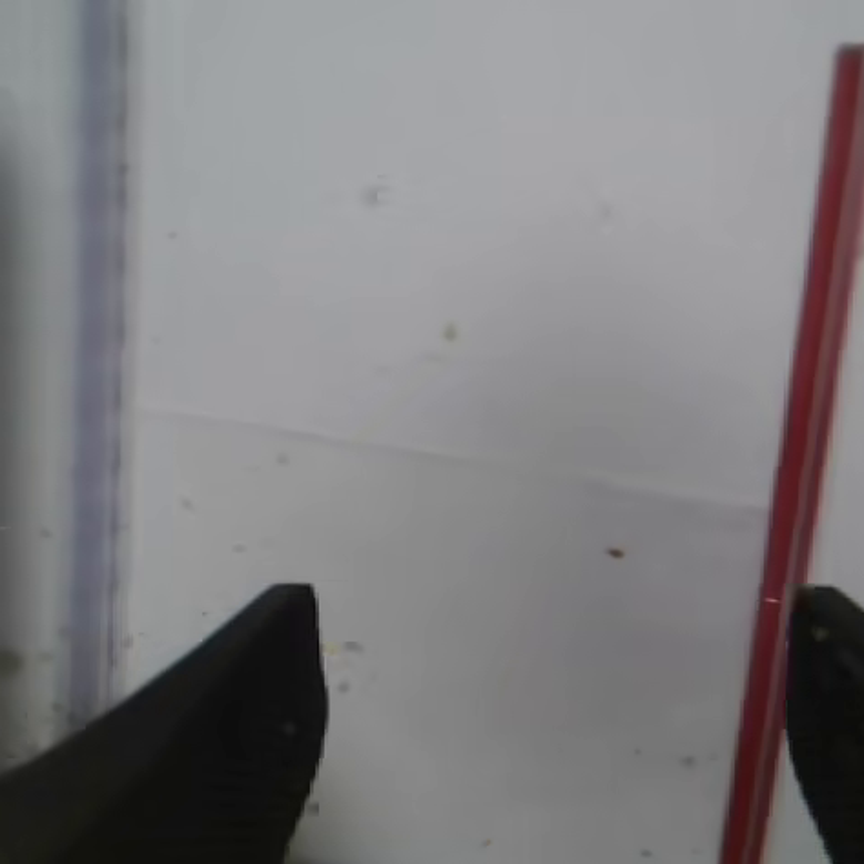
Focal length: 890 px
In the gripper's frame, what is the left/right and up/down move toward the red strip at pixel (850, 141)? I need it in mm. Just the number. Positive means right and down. +65, -57
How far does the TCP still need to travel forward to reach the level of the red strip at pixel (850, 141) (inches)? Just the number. 4.1
